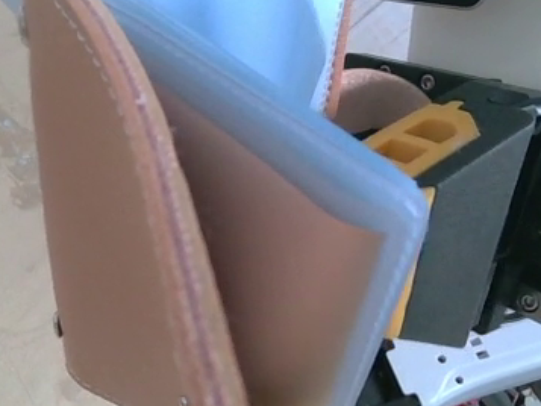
Compute the depth of the card holder seen at [125, 191] in camera coordinates. Answer: 0.085 m
is the camera less than 0.2 m away from the surface at [229, 137] Answer: Yes
Let me know the depth of the surface at [287, 226]. Answer: 0.077 m
Measure the straight-line distance from the surface at [202, 218] to the card holder seen at [125, 191]. Answer: 0.012 m
